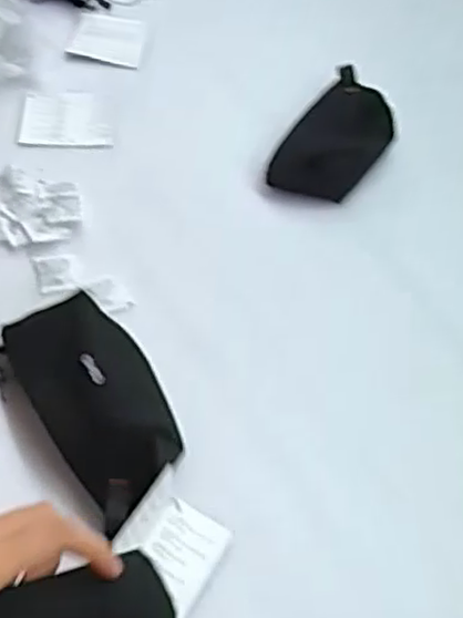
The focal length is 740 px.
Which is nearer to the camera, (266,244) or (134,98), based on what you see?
(266,244)

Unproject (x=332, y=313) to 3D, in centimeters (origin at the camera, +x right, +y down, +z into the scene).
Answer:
(9.5, 0.5, 70.7)

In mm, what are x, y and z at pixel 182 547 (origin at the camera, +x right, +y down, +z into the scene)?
(-36, 173, 541)

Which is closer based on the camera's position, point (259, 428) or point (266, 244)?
point (259, 428)

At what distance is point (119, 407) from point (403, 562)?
0.278 metres

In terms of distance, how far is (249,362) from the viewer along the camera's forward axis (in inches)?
26.41

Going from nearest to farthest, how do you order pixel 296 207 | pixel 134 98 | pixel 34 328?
1. pixel 34 328
2. pixel 296 207
3. pixel 134 98

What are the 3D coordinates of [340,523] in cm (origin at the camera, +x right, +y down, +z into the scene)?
(9.1, 18.1, 63.6)

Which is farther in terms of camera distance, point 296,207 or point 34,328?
point 296,207

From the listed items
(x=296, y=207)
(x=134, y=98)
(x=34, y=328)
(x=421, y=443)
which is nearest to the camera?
(x=34, y=328)

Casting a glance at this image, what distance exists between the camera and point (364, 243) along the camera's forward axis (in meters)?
0.753

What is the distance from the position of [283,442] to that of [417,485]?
123 millimetres

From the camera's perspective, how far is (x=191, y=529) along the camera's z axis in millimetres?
551

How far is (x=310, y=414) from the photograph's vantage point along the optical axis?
0.662 m

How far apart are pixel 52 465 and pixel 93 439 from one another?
41 mm

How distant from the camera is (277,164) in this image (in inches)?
30.91

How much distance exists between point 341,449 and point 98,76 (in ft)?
1.746

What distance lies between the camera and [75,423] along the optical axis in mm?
552

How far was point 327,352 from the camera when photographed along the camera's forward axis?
0.692m

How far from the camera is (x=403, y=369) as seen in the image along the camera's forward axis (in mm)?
701

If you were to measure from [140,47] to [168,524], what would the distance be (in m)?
0.631

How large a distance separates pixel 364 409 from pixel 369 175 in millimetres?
266

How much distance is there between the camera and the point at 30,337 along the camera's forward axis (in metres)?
0.605
